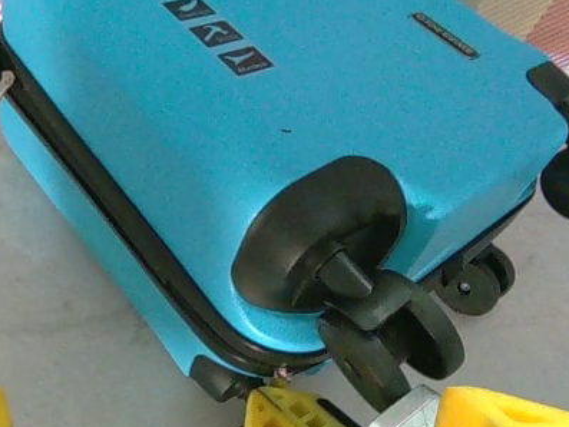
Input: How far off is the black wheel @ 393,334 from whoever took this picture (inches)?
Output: 10.4in or so.
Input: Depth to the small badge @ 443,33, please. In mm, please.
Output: Roughly 400mm.
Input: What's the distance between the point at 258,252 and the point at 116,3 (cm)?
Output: They're about 17.7cm apart.
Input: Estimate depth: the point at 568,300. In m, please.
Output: 0.603m.
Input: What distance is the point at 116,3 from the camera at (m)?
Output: 0.321m.
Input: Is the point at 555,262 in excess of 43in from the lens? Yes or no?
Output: No
